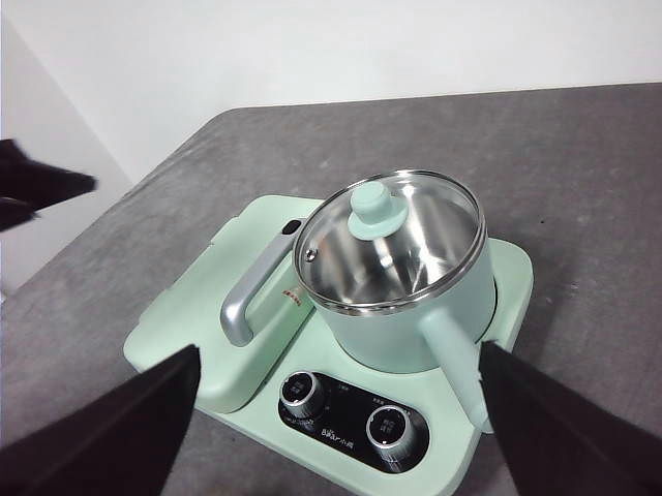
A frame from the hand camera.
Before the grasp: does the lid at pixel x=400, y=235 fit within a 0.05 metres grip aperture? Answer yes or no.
No
